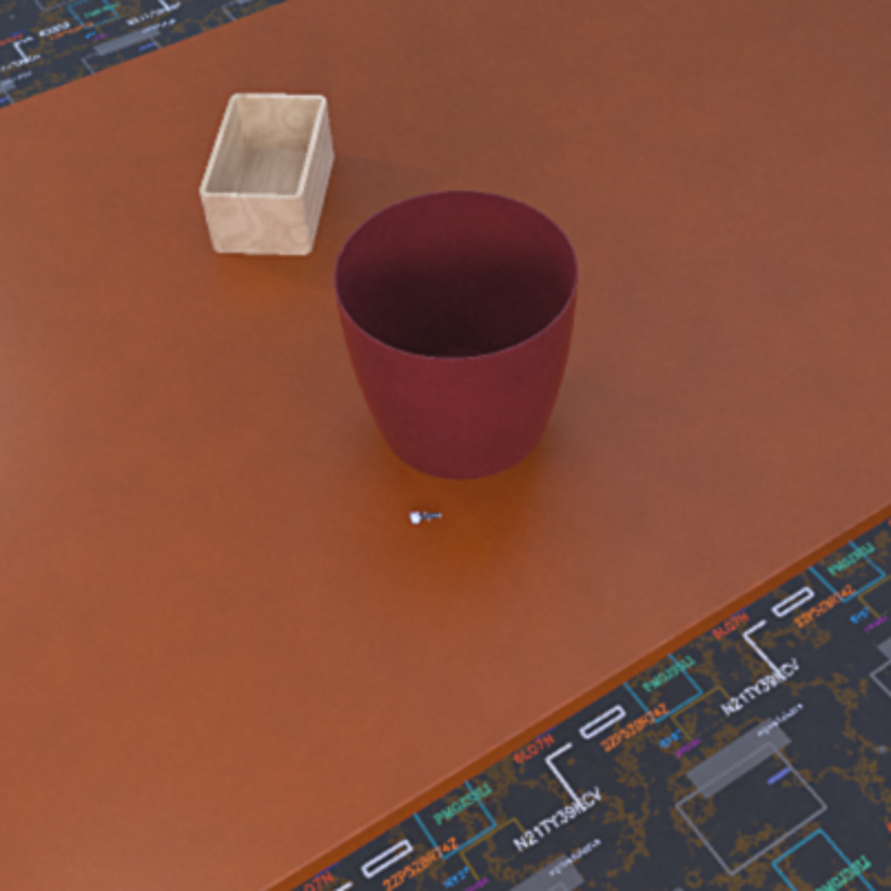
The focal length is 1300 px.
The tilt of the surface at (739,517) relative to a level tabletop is 0°.
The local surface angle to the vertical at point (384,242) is 2°.
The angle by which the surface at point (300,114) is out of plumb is 0°.
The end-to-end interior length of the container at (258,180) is 169 mm.
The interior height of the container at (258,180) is 75 mm.
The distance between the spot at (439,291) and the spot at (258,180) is 347 mm.
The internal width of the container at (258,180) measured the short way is 100 mm.
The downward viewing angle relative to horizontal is 51°.
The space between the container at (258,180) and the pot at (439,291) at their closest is 190 mm.
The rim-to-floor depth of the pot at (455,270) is 187 mm.
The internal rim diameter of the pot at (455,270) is 208 mm.
